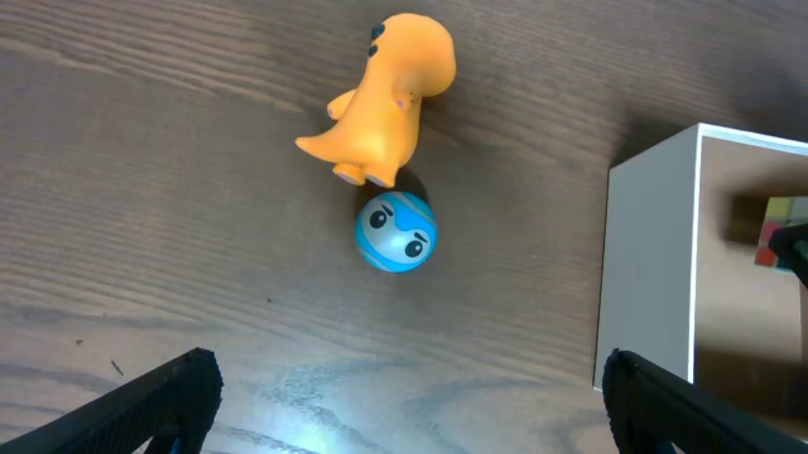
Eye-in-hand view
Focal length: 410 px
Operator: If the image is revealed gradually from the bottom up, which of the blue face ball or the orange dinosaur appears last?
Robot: the orange dinosaur
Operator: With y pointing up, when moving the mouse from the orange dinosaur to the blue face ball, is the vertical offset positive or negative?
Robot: negative
